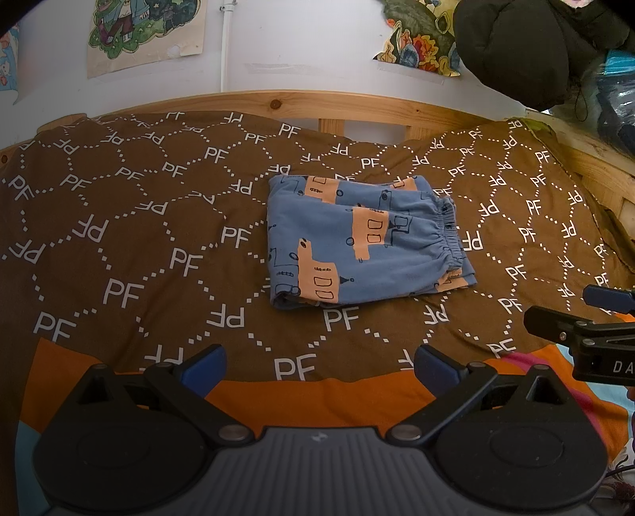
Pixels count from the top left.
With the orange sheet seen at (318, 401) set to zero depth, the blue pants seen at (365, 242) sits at 11.7 cm.
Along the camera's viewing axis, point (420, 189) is 35.6 cm out.
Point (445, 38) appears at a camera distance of 48.0 cm.
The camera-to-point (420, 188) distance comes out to 35.6 cm.
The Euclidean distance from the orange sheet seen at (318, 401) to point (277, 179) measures 28.1 cm.
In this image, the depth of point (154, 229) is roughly 24.9 cm.
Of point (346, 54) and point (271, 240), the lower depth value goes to point (271, 240).
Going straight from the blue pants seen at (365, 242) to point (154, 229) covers 21.5 cm.
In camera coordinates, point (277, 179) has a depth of 36.8 cm.
